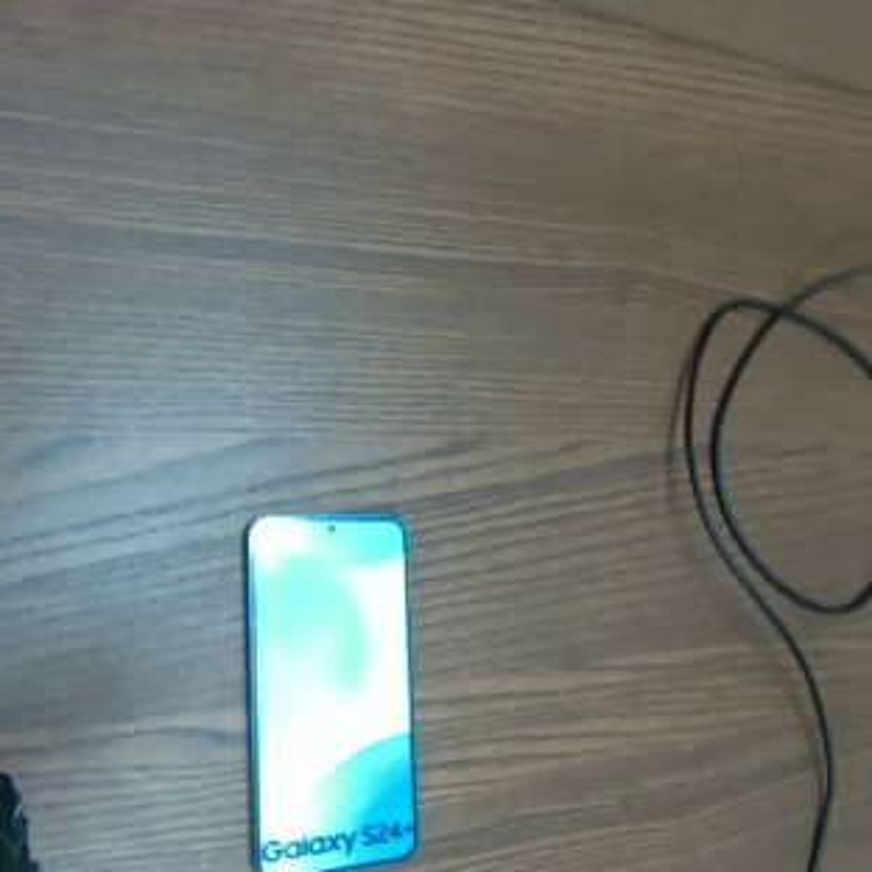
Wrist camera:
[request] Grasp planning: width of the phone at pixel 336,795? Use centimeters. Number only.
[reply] 7.2
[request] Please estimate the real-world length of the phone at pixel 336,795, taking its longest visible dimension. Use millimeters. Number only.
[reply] 156
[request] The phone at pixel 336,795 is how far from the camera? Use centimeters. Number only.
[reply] 40.4
